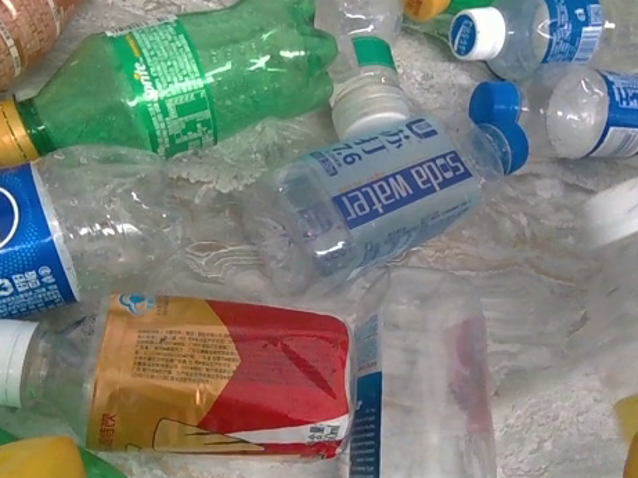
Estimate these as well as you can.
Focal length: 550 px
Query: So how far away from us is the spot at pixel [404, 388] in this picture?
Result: 0.215 meters.
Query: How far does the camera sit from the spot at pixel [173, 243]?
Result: 0.215 meters.
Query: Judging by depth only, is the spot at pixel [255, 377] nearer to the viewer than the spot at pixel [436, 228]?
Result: Yes.
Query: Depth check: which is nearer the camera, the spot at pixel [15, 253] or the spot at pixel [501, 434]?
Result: The spot at pixel [15, 253].
